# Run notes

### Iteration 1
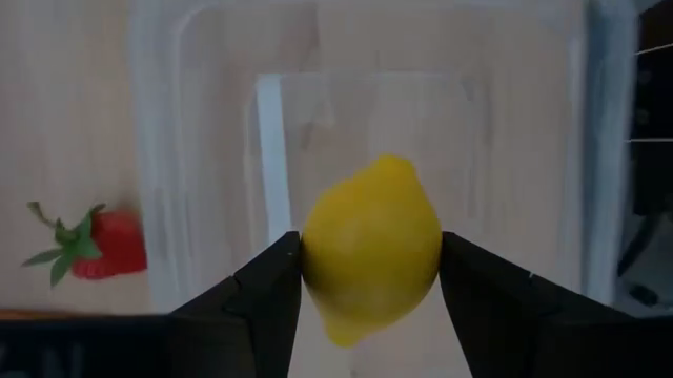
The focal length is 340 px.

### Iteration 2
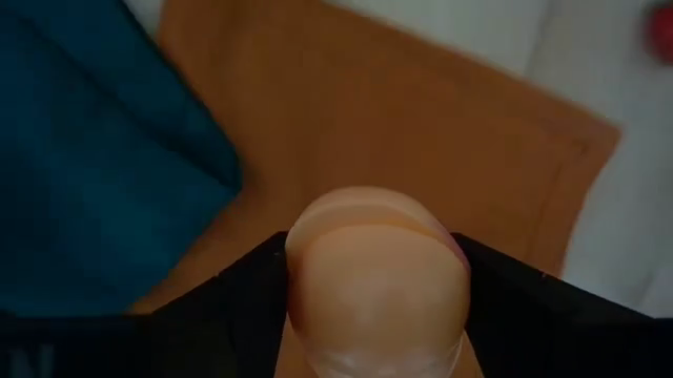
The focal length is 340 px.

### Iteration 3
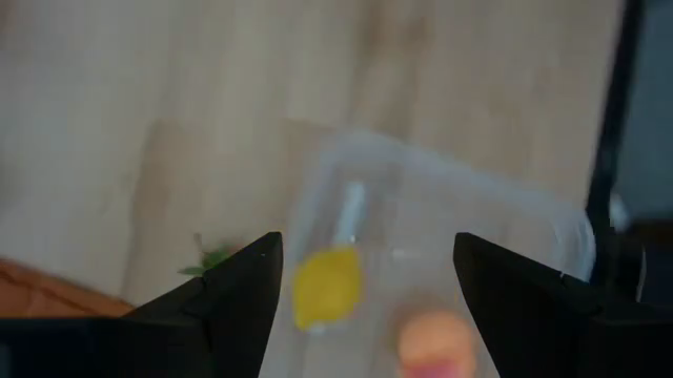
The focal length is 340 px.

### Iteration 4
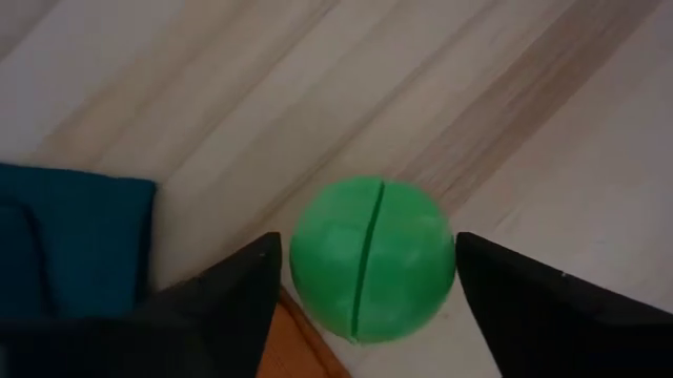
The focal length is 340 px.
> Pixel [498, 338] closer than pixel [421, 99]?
yes
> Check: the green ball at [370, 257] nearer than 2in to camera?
no
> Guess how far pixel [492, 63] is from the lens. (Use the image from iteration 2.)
6.6in
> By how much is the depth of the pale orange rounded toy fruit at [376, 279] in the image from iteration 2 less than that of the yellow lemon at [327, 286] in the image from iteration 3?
5.2in
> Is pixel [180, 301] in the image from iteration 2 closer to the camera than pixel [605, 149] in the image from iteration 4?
yes
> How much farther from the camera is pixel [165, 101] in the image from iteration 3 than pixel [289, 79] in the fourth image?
4.9in
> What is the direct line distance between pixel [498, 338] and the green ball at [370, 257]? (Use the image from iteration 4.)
1.5in
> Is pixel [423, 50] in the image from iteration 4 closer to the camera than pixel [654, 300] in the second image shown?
yes
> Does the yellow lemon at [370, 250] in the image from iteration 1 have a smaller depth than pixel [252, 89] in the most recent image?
yes
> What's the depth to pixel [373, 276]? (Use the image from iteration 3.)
10.0in
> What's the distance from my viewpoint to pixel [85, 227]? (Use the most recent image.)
4.2in
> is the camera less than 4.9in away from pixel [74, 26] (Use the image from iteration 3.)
no
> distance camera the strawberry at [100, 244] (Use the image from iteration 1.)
5.8in
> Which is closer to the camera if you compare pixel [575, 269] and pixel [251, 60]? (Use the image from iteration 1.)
pixel [251, 60]
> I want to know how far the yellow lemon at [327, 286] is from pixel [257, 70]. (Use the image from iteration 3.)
6.3in
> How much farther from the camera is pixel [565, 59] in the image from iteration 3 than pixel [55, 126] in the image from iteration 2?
5.2in
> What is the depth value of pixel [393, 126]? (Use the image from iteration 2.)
6.4in
